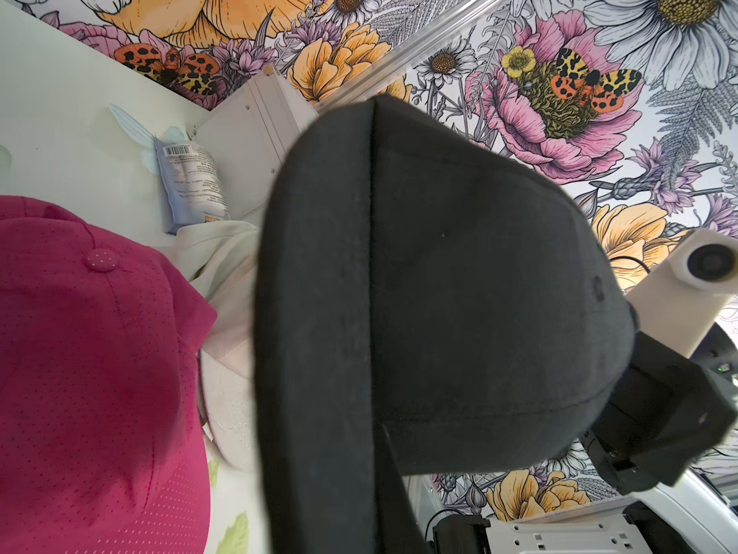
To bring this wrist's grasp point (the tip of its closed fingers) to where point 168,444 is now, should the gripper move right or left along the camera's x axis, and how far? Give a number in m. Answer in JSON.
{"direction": "left", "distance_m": 0.121}

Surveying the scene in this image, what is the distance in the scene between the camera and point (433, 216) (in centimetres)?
9.7

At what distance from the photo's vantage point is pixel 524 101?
0.649 m

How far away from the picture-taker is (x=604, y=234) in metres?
0.643

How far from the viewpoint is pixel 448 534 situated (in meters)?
0.439

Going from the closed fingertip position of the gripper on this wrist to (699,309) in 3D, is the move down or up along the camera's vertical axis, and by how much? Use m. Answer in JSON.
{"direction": "up", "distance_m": 0.028}

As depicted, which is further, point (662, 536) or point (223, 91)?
point (223, 91)

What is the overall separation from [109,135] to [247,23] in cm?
25.5

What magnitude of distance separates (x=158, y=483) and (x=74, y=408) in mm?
66

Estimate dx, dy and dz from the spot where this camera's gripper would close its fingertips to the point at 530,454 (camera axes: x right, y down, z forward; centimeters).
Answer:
(5.5, 0.8, 0.9)

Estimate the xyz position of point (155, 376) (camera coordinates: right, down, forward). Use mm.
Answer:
(-129, 56, 188)

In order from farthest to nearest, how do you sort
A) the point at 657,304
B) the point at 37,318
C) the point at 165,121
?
the point at 165,121
the point at 657,304
the point at 37,318

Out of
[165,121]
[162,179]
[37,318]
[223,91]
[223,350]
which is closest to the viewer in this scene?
[37,318]

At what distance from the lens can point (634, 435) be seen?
19.5 cm

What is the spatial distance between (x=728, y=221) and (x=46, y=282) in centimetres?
96.2

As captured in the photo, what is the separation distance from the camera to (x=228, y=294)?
29.4cm

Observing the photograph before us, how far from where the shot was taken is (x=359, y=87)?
2.304 feet

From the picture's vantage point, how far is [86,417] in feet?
0.556

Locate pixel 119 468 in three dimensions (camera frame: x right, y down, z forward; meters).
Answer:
(-0.139, 0.100, 0.173)

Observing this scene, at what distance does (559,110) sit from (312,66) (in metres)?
0.510

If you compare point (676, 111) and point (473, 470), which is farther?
point (676, 111)

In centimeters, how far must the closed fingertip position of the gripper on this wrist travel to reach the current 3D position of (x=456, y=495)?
84.8

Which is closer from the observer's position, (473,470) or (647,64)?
(473,470)

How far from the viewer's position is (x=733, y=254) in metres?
0.191

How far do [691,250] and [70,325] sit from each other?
1.237ft

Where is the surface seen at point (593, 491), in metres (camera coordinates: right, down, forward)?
(0.496, 0.442, 0.702)

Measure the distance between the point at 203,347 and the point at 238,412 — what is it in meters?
0.071
